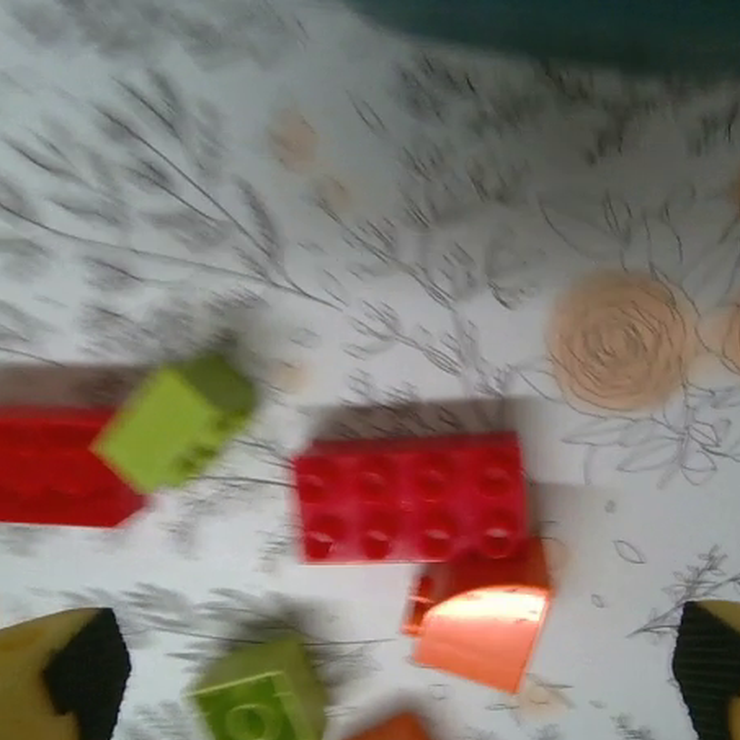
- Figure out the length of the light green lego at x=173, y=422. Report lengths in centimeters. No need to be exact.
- 4 cm.
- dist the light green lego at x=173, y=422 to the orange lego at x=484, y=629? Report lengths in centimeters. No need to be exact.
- 10 cm.
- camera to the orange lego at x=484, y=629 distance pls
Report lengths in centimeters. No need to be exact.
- 16 cm.
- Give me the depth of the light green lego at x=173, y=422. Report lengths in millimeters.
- 166 mm.
